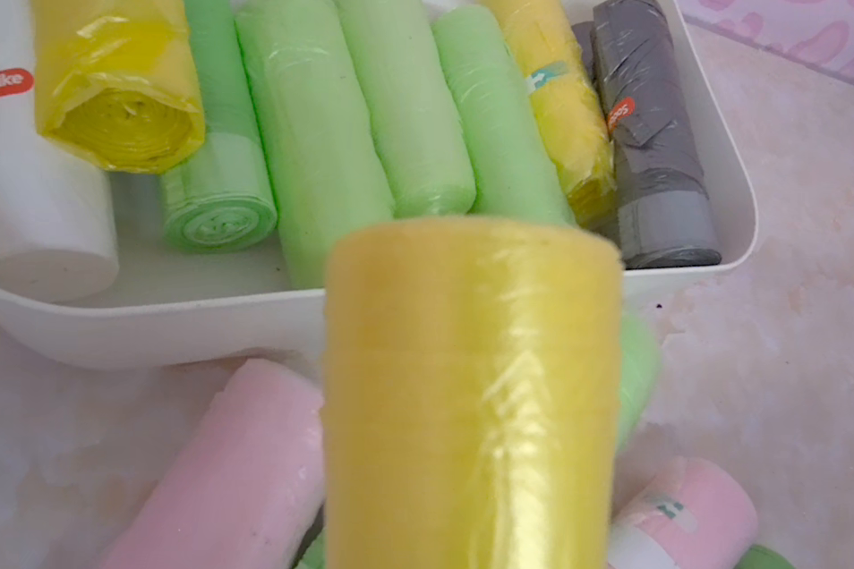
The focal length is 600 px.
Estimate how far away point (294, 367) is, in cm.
25.8
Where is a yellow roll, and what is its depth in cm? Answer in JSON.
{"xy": [470, 309], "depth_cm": 6.3}
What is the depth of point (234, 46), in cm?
25.5
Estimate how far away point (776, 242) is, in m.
0.46
